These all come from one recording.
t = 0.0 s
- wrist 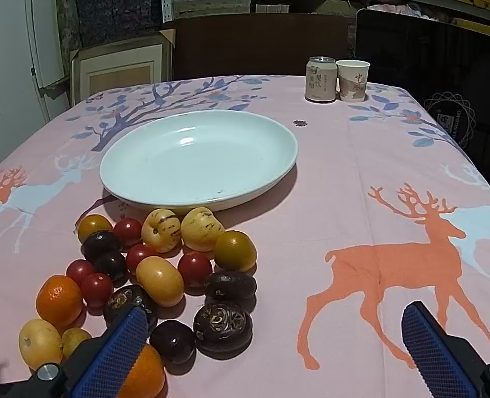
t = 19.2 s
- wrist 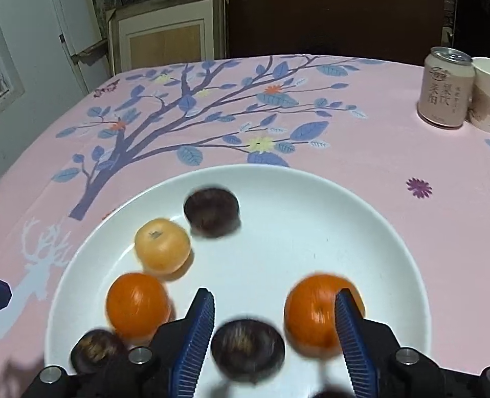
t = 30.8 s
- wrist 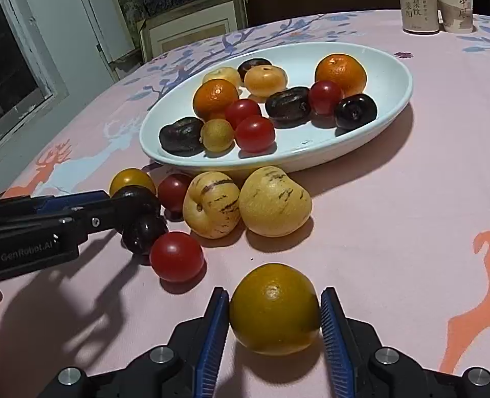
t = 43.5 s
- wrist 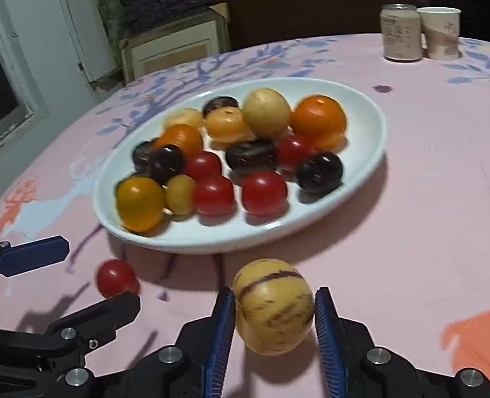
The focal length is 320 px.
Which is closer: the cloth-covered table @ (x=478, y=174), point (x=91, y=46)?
The cloth-covered table @ (x=478, y=174).
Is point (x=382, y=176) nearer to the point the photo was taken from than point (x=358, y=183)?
No.
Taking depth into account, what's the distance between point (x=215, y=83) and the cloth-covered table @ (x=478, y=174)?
0.43 meters.
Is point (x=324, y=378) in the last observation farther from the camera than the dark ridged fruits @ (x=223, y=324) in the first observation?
No.
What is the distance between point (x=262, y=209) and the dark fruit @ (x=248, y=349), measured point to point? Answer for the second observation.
0.12 meters.
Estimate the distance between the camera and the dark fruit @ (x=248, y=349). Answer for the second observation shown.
0.16 meters.
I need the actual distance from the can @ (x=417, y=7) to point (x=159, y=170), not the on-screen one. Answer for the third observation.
0.45 meters.
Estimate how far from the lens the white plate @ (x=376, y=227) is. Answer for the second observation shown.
0.20 meters.
